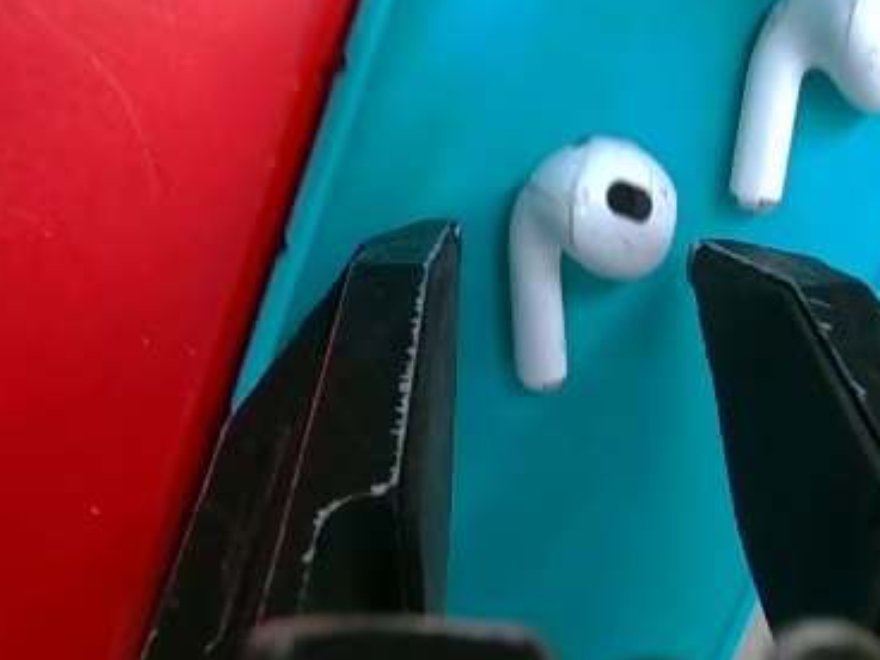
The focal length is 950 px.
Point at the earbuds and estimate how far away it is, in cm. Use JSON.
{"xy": [567, 245], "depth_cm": 10.1}
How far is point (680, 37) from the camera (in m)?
0.106
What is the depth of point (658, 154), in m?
0.109
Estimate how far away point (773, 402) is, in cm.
8.0
